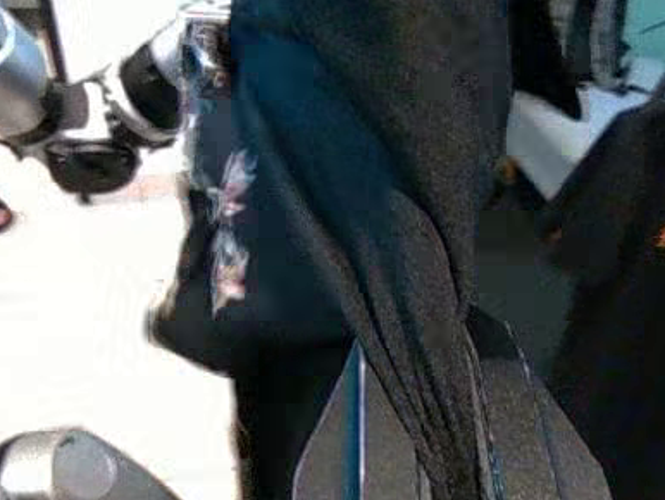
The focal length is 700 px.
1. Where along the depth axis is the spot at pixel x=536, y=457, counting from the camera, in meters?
0.072m from the camera.
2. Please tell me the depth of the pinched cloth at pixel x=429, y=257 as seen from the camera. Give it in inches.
Close to 3.4in.
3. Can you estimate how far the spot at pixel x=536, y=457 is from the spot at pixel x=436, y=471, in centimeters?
Estimated: 1.1cm.
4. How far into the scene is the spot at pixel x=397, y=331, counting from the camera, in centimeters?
8.4cm.
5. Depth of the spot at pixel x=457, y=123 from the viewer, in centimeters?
It's roughly 9.8cm from the lens.
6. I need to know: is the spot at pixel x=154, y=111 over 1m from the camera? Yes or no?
no
